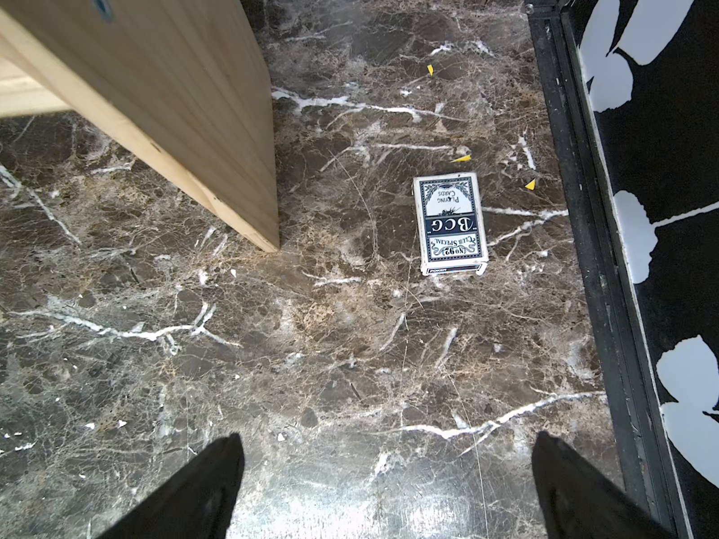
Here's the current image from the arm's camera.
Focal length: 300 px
Is the playing-card box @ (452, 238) left or right of the gripper, and by how much?
a) left by 0.07m
b) right by 0.07m
b
